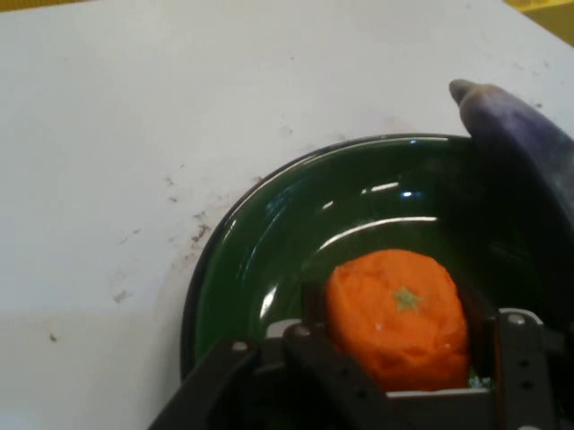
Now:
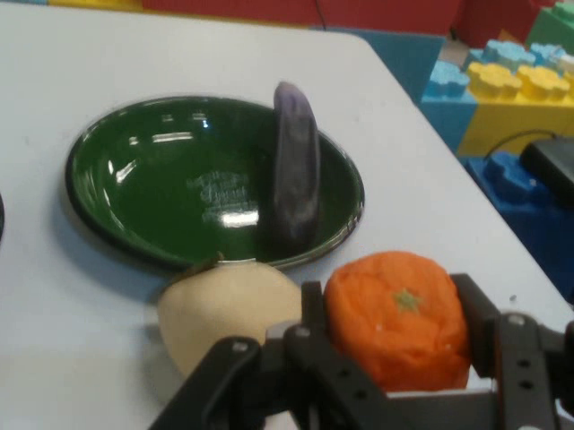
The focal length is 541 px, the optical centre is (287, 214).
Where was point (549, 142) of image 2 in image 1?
out of view
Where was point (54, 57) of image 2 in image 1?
[28, 120]
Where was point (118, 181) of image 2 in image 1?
hidden
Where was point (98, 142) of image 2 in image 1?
[218, 326]
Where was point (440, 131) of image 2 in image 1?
hidden
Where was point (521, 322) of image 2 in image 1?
on the gripper
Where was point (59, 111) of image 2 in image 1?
[86, 239]
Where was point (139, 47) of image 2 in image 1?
[155, 64]
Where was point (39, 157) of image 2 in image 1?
[94, 374]
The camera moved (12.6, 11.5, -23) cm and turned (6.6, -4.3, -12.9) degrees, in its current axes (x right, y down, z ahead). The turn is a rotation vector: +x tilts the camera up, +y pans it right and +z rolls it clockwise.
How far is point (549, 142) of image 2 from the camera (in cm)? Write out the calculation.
Match in image 1: out of view, so can't triangulate
Depth ≈ 99.1 cm
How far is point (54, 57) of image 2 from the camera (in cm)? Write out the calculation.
Match in image 1: (28, 120)
Lens distortion: small
Without the rotation = (28, 120) rotated by (-6.6, 4.3, 12.9) degrees = (99, 137)
Disparity in y = 137 − 57 = 80 px
Pixels from centre = 137 − 214 = -77 px
Depth = (focal length × move down − pixels from centre × move ahead) ÷ disparity = (541 × 11.5 − (-77) × (-23)) ÷ 80 = (6221.5 − 1771) ÷ 80 = 4450.5 ÷ 80 = 55.6 cm
